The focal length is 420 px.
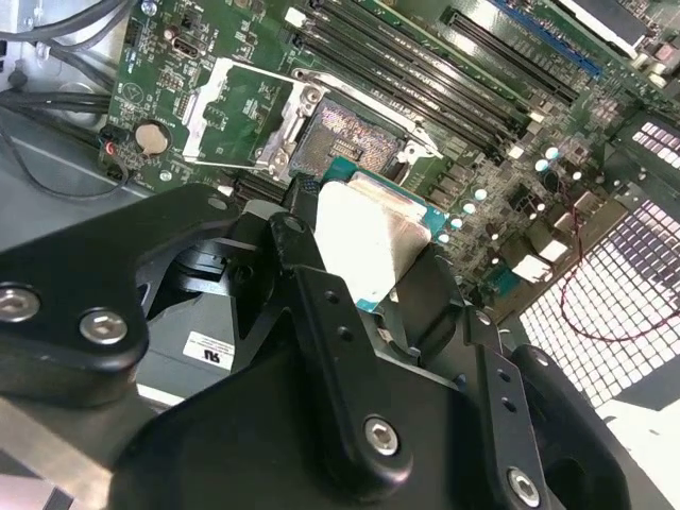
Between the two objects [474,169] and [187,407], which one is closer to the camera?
[187,407]

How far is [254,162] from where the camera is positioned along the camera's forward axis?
280 mm

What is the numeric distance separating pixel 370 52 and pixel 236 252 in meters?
0.180

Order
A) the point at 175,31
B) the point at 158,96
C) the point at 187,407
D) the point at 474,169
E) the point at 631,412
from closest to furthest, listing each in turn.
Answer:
the point at 187,407
the point at 631,412
the point at 175,31
the point at 158,96
the point at 474,169

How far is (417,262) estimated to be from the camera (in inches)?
5.94

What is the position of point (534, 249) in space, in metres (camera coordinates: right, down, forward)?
(0.135, -0.003, 0.288)

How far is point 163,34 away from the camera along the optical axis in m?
0.237

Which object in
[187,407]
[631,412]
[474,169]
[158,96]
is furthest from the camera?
[474,169]

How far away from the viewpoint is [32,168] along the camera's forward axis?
25.6 centimetres

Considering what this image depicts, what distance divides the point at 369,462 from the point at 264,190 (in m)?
0.250

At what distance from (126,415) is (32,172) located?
260 mm

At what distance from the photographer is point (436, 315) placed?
127 mm

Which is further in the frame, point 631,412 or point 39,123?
point 39,123

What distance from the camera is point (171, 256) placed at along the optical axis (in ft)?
0.288

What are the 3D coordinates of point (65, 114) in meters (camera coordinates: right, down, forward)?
(-0.182, -0.093, 0.279)

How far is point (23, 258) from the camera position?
6.3 cm

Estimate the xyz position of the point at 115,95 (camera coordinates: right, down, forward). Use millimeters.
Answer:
(-137, -97, 256)

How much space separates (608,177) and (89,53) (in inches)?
13.40

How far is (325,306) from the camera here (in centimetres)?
8.1

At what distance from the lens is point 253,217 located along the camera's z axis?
0.379ft

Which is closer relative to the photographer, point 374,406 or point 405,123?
point 374,406

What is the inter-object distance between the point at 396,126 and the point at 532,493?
8.99 inches

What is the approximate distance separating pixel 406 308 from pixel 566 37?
0.513ft
